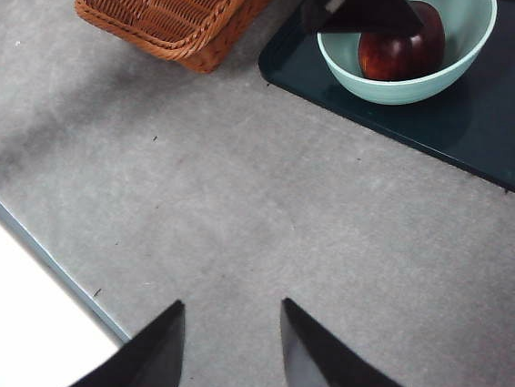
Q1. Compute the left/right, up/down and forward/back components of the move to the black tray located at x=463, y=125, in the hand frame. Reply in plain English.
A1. 17.3 cm to the right, 2.3 cm up and 20.7 cm forward in the hand's frame.

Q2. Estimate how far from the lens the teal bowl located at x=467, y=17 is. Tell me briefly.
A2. I'd estimate 30.0 cm.

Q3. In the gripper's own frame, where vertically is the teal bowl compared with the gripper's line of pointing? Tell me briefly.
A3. The teal bowl is 9.8 cm up.

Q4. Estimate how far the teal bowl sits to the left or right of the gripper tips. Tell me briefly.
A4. Probably 17.2 cm to the right.

